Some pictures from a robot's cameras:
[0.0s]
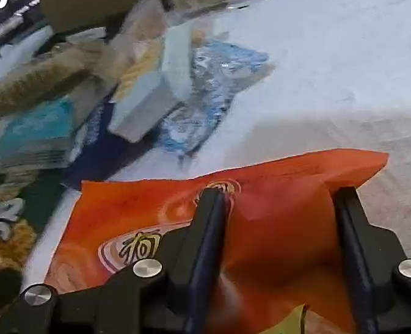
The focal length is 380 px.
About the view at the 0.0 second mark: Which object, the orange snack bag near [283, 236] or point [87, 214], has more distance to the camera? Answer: Point [87, 214] is further.
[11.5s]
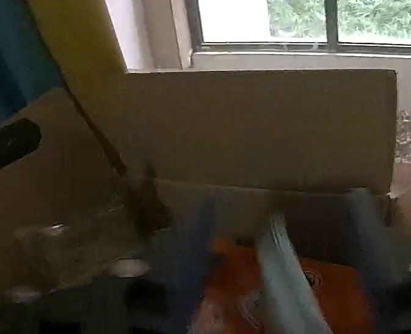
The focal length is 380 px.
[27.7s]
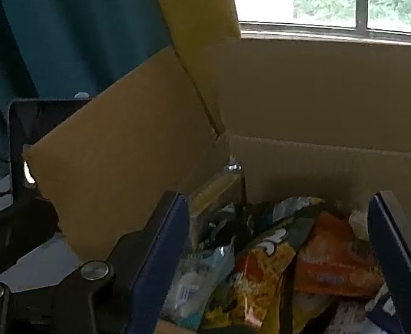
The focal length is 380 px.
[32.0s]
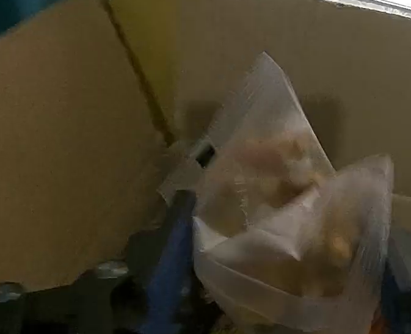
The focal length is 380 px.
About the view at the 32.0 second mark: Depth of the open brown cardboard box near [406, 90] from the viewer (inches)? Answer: Somewhere near 6.7 inches.
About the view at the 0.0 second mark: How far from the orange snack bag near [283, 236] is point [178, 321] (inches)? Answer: Somewhere around 1.6 inches.
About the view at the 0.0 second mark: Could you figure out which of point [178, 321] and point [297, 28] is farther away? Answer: Point [297, 28] is deeper.
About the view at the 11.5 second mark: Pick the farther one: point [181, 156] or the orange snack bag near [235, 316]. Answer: Point [181, 156] is farther.
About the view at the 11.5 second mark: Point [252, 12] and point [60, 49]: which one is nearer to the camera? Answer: Point [60, 49] is closest.
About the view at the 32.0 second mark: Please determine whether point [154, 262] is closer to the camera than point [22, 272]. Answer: Yes.
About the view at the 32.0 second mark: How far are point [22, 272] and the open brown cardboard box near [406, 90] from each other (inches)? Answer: It comes to 8.1 inches.
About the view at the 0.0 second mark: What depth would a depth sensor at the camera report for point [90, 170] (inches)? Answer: About 8.4 inches.
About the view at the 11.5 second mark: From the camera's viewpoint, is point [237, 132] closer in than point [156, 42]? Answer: Yes.
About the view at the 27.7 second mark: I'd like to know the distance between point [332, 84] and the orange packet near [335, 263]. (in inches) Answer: 6.5 inches or so.
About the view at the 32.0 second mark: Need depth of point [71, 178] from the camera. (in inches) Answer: The camera is 7.2 inches from point [71, 178].
